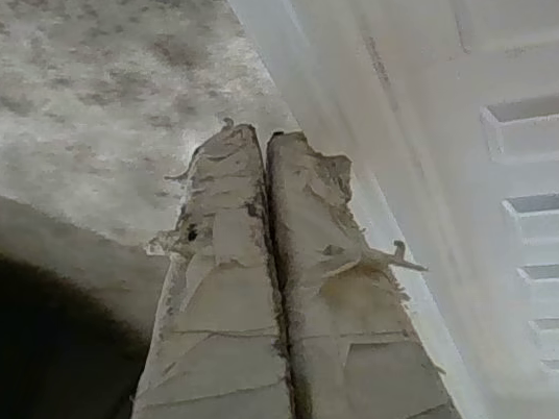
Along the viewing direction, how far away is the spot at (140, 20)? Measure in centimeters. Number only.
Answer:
24.4
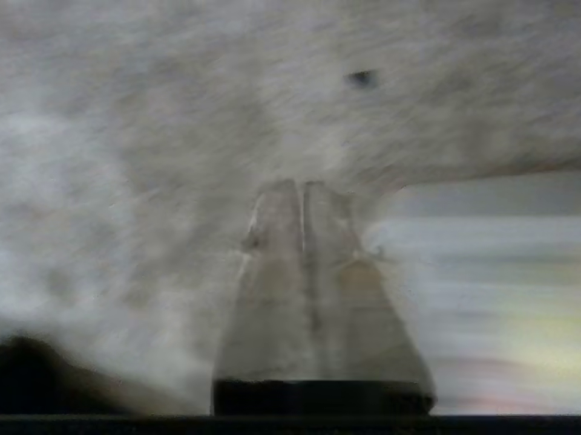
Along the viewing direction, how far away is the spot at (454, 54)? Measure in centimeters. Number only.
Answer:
22.4
